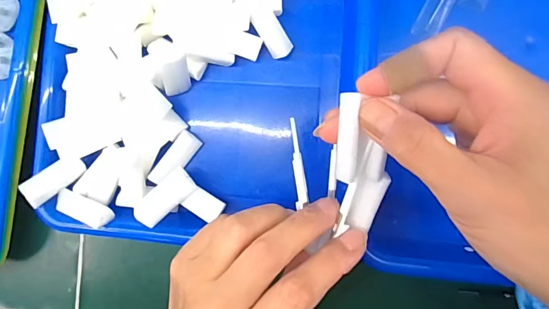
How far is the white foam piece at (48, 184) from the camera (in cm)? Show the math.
Endpoints: (25, 199), (81, 159)
True span ≈ 5.3 cm
Apparent span = sqrt((81 - 25)^2 + (199 - 159)^2) = 69 px
Focal length ≈ 390 px
Distance = focal length * true span / apparent span = 390 * 5.3 / 69 = 30.0 cm
